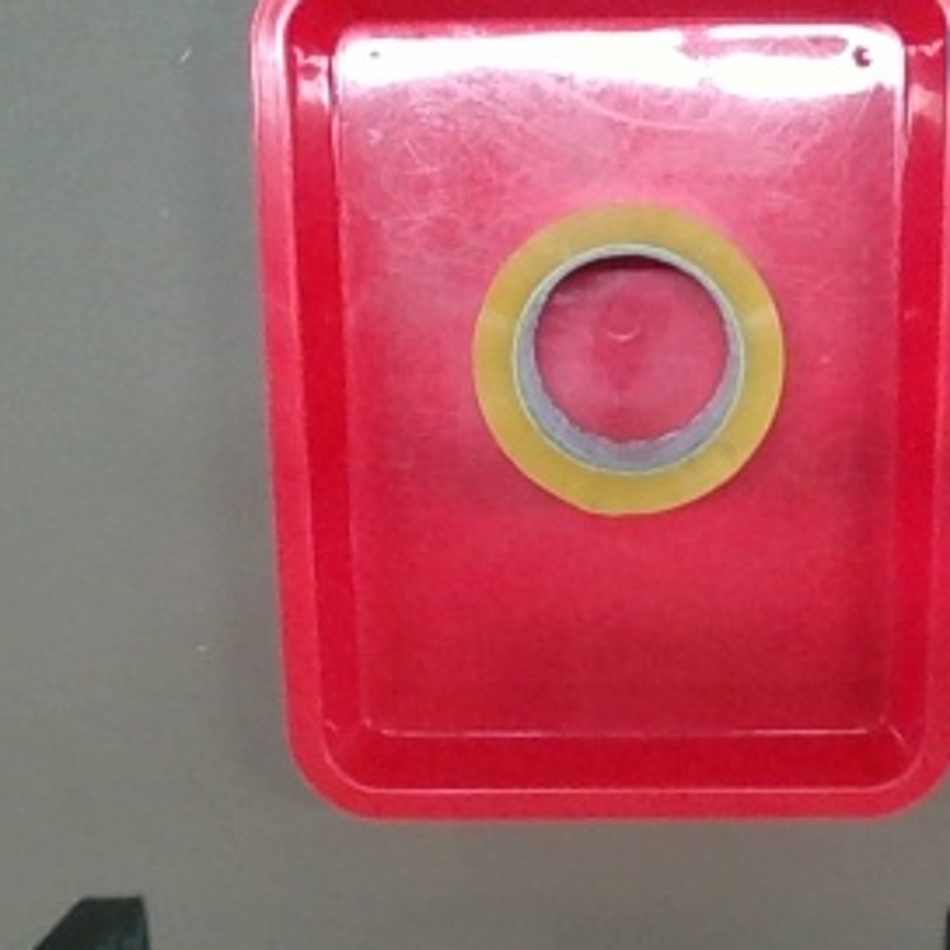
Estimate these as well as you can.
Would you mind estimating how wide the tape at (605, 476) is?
Approximately 4.3 inches.
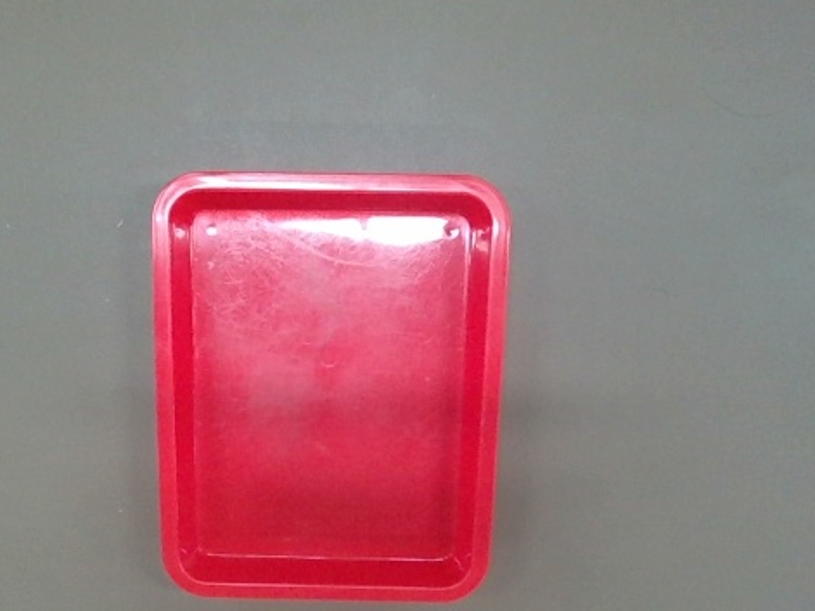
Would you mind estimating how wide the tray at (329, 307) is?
Approximately 10.2 inches.
